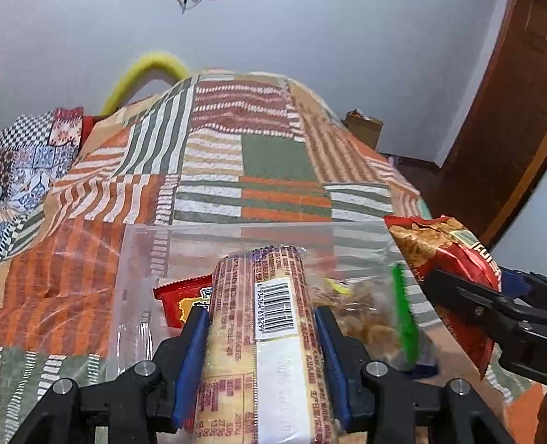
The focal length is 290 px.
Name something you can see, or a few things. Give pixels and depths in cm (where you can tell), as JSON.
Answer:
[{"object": "green seal", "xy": [405, 321], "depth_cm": 14.7}, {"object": "patchwork quilt", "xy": [253, 164], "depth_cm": 40.9}, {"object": "clear plastic container", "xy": [150, 239]}, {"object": "wooden door", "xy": [535, 93]}, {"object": "red snack pack", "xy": [180, 300], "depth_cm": 20.5}]

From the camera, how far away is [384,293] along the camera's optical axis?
15.9cm

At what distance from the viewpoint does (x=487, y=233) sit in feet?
3.678

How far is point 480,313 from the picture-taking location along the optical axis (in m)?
0.105

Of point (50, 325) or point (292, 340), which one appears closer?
point (292, 340)

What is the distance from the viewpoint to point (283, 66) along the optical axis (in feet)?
4.485

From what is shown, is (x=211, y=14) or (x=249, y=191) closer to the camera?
(x=249, y=191)

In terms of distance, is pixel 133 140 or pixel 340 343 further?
pixel 133 140

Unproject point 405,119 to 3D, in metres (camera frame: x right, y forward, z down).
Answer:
(0.931, 1.794, -0.729)

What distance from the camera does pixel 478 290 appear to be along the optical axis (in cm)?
11.2

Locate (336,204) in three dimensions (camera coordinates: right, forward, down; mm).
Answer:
(84, 378, -23)

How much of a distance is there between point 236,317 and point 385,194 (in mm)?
384

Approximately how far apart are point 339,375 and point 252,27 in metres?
1.494

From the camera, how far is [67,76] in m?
1.021

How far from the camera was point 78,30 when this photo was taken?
2.932 feet

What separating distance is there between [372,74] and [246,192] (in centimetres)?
157.0

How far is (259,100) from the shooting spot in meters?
0.522

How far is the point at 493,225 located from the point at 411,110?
103.3 centimetres
